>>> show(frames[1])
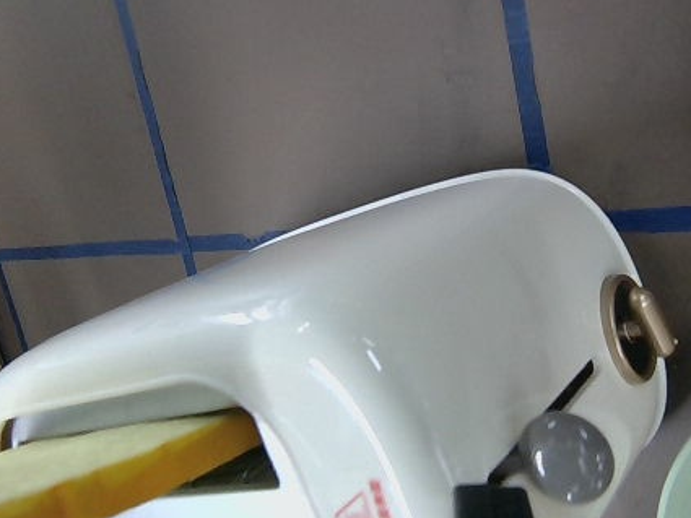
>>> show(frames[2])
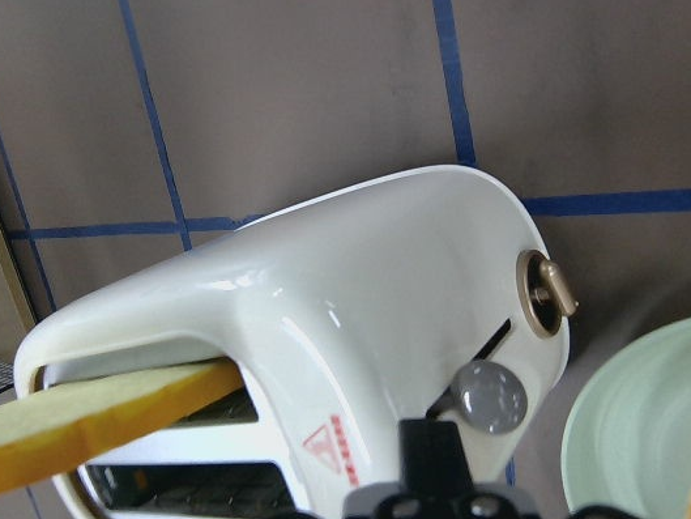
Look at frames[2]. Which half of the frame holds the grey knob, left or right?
right
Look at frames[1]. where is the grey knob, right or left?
right
